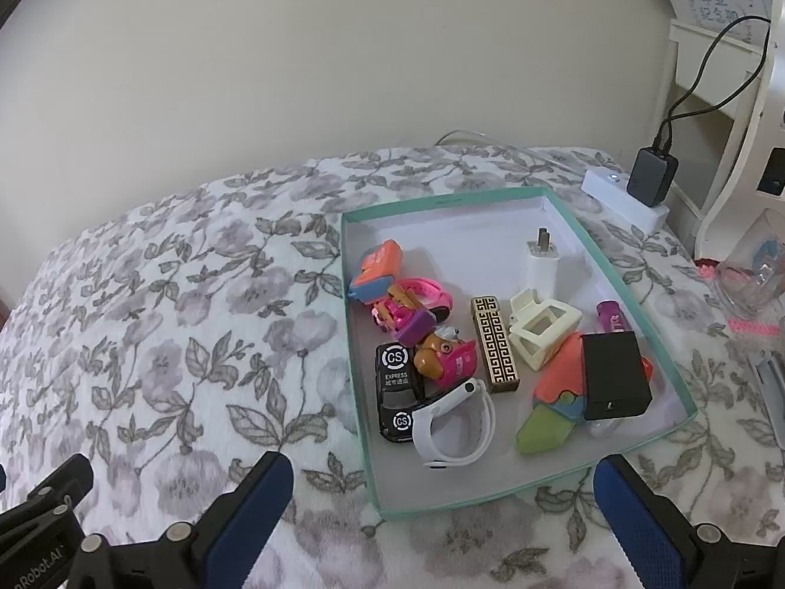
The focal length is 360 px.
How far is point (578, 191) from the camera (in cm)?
43.2
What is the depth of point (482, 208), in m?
0.386
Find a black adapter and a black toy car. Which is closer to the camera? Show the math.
Black adapter: pixel (655, 167), depth ~ 32.8 cm
Black toy car: pixel (399, 386), depth ~ 23.5 cm
Depths: 23.5 < 32.8
Answer: black toy car
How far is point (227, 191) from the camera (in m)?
0.470
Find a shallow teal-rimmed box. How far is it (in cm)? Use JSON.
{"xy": [500, 199], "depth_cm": 38.1}
